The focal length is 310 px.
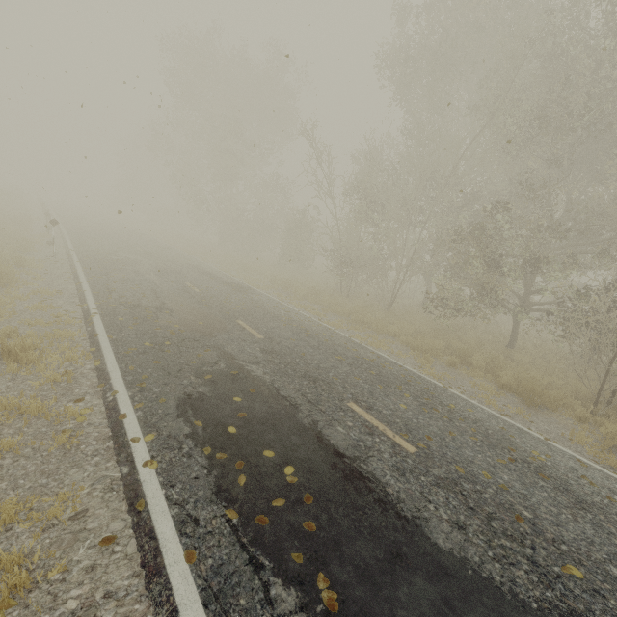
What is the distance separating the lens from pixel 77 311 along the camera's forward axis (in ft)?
27.5

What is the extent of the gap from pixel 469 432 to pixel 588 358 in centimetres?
1245

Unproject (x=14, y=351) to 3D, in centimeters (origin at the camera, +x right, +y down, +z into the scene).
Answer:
(-534, 78, 561)

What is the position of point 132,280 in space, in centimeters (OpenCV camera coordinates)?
(-691, -112, 1211)

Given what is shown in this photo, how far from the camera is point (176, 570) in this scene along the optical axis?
2.77 meters

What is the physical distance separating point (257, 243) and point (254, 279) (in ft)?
39.7

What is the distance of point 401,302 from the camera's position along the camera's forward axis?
71.4 ft

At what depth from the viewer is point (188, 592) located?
2.63 meters

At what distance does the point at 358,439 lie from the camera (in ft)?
16.5

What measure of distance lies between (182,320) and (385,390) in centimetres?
581

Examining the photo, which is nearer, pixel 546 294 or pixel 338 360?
pixel 338 360

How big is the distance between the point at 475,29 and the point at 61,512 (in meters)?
21.5

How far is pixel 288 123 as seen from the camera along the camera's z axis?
31438 mm

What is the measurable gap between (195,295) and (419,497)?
997 centimetres

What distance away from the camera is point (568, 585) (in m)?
3.27

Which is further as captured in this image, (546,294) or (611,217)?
(611,217)

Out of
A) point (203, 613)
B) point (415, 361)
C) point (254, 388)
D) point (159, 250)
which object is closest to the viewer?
point (203, 613)

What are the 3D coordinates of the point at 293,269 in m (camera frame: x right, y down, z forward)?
(-1.41, -3.68, 29.08)

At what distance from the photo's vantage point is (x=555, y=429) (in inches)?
298

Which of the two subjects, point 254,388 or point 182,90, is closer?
point 254,388

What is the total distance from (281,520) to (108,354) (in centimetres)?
494

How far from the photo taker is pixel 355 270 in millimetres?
18672

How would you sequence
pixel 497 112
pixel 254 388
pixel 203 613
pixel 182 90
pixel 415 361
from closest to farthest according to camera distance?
pixel 203 613, pixel 254 388, pixel 415 361, pixel 497 112, pixel 182 90
